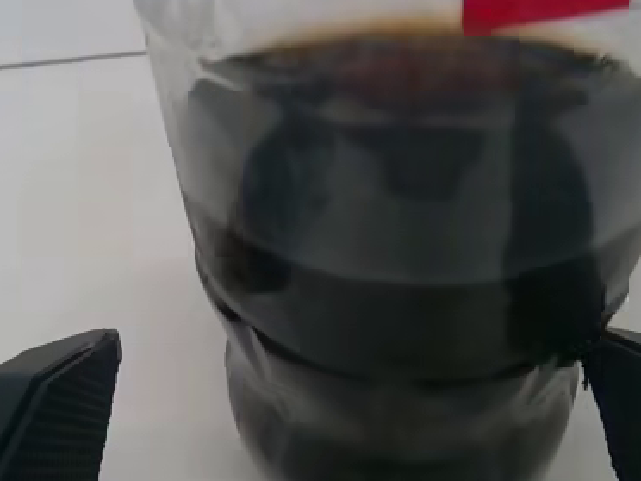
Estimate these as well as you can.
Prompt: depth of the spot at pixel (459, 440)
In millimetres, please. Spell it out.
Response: Ninety-three millimetres

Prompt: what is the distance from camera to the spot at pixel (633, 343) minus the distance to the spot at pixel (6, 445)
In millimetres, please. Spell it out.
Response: Twenty-four millimetres

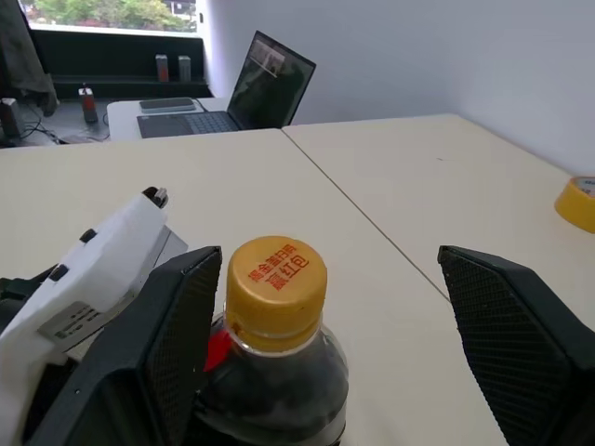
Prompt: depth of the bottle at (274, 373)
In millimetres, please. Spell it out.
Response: One hundred sixteen millimetres

